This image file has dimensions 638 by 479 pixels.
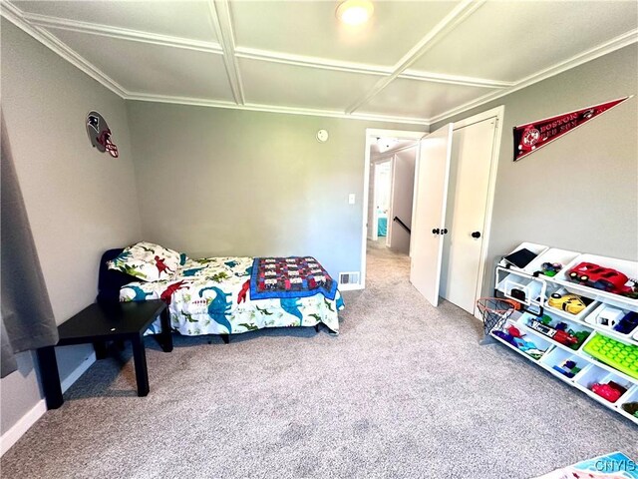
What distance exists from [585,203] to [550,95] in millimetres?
910

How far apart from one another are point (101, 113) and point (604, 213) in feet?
13.3

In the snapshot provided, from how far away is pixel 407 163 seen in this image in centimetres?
571

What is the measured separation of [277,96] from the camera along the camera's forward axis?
8.55 feet

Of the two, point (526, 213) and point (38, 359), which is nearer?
point (38, 359)

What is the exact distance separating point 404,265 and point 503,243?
92.6 inches

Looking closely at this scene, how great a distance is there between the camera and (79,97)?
194cm

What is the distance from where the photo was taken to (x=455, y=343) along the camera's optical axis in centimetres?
229

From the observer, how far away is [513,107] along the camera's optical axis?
2.29 metres

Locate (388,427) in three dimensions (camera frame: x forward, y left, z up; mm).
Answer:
(1457, -405, -1099)

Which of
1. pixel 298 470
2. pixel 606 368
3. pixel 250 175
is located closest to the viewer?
pixel 298 470

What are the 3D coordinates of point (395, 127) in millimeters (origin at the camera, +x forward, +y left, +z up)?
(3355, -1028, 1511)

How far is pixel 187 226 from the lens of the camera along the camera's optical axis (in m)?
2.98

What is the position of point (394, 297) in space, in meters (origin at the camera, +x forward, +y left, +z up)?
(3.30, -1.00, -0.77)

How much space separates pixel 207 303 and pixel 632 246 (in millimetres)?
3066

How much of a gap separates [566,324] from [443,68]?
7.23ft

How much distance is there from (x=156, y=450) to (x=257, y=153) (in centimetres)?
274

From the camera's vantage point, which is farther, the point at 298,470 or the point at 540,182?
the point at 540,182

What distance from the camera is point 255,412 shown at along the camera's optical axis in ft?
5.09

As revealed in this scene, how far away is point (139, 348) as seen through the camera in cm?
160

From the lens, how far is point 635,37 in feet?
4.97

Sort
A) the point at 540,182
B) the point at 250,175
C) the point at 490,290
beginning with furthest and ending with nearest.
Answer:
the point at 250,175 > the point at 490,290 > the point at 540,182

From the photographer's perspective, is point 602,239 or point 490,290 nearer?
point 602,239
